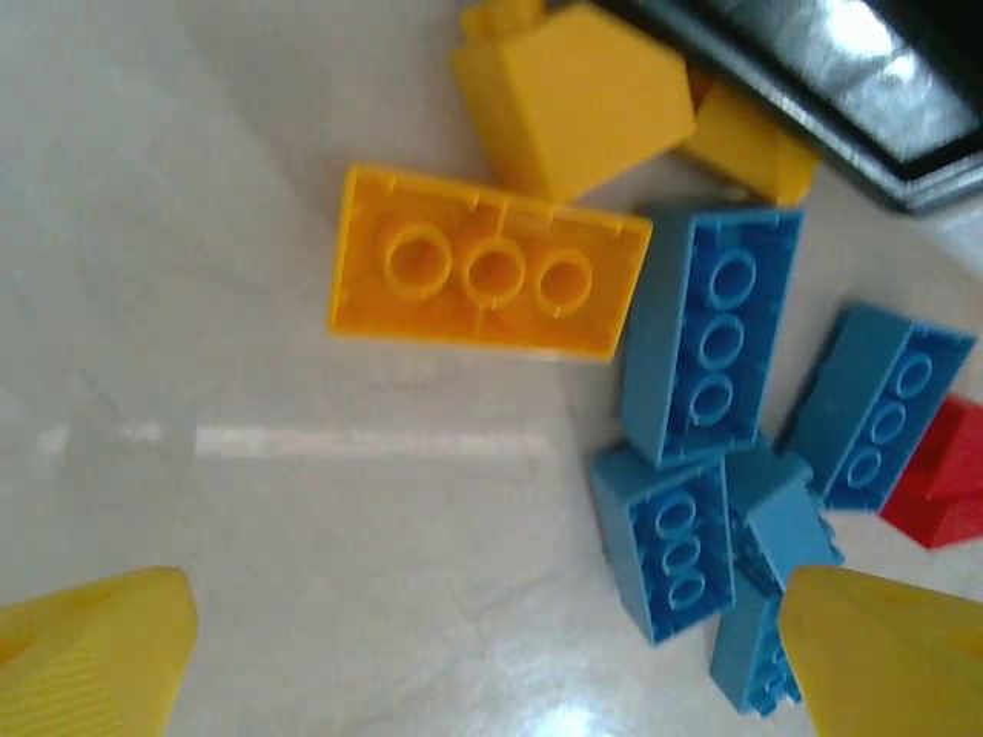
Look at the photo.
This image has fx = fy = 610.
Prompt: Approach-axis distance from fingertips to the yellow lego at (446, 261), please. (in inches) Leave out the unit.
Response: 1.8

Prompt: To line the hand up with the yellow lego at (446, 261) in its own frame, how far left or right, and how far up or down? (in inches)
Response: 0.3 left / 1.6 up

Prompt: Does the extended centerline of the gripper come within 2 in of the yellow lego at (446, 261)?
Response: yes

